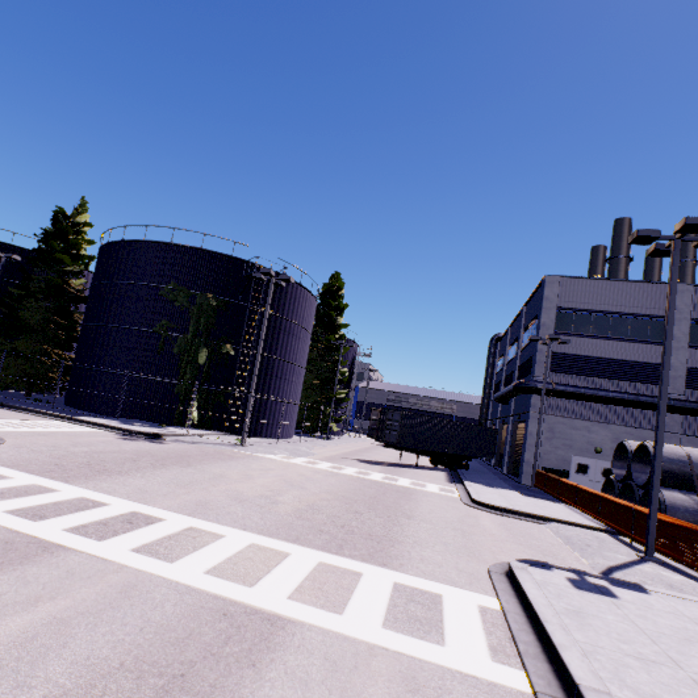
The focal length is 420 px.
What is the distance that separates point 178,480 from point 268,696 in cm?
952

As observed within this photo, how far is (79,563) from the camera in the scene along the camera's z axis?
5.74 metres

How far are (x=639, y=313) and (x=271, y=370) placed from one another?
85.1ft

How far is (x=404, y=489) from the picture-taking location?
60.6ft

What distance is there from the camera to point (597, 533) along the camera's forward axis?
15.6m

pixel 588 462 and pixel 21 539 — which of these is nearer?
pixel 21 539

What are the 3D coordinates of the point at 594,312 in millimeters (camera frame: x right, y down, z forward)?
(17119, -2456, 30937)

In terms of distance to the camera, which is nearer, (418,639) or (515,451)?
(418,639)

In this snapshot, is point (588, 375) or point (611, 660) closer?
point (611, 660)

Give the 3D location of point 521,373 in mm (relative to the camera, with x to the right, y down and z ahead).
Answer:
(14480, 2262, 36741)

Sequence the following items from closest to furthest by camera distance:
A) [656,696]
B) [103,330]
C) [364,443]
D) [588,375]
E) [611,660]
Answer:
1. [656,696]
2. [611,660]
3. [103,330]
4. [588,375]
5. [364,443]

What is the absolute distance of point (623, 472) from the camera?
2114cm

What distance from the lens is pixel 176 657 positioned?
4.10 m

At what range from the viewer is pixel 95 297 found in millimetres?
29717

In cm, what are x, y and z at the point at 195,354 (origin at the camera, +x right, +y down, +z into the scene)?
(-1036, 42, 2750)

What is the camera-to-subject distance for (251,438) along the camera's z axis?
94.6 feet

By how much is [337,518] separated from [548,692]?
696cm

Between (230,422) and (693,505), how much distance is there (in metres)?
24.3

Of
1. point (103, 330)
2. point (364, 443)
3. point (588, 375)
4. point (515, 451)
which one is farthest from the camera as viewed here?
point (364, 443)

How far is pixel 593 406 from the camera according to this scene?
29764 mm

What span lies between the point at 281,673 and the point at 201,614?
142 cm

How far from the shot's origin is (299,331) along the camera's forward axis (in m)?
33.7

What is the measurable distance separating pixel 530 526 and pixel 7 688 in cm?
1548
